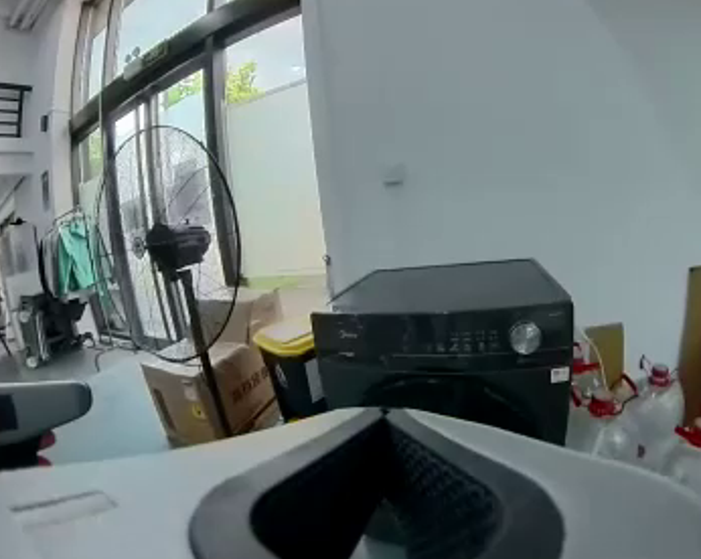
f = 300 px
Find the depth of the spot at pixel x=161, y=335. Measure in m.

2.715 m

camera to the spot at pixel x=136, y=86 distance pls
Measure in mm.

2199 mm

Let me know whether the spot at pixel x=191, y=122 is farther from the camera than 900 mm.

Yes

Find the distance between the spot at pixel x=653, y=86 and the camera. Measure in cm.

76.0 cm

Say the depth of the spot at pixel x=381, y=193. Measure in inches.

53.2 in

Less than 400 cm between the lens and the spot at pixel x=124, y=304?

Yes

